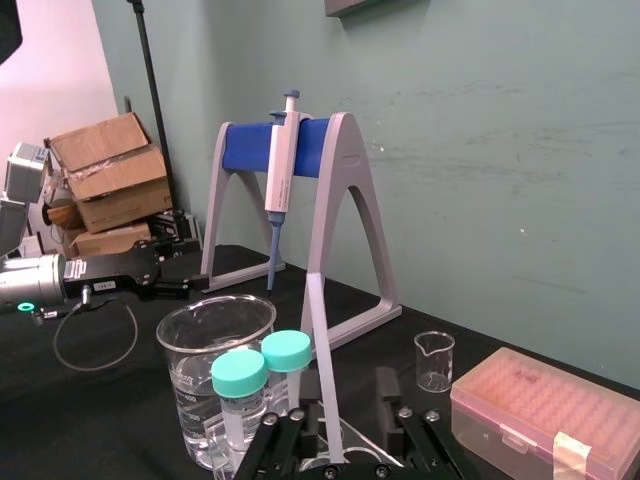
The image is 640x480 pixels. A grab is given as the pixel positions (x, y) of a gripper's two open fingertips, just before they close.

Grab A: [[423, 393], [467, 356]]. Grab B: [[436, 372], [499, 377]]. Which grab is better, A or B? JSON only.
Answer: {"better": "A", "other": "blocked"}

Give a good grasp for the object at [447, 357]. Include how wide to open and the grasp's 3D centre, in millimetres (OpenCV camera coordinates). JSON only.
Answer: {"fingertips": [[404, 364], [464, 370]], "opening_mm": 58, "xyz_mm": [111, 123, 398]}

